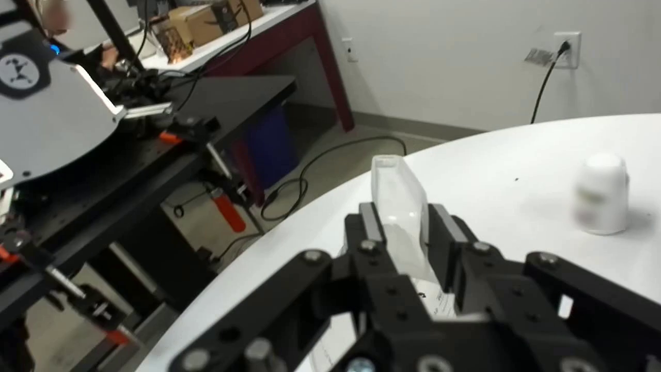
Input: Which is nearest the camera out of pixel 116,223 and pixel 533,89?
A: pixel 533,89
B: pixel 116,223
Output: B
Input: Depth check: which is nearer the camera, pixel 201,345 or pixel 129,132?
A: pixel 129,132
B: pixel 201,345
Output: B
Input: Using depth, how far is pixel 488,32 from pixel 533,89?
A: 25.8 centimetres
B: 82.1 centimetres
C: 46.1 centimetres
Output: A
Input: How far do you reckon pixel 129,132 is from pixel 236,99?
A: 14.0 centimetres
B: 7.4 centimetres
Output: A
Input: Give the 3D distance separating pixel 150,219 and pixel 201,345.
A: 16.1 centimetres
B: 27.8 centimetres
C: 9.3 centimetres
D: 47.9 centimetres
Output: D
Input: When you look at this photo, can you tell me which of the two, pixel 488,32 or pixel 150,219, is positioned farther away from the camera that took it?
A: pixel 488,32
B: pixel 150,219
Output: A
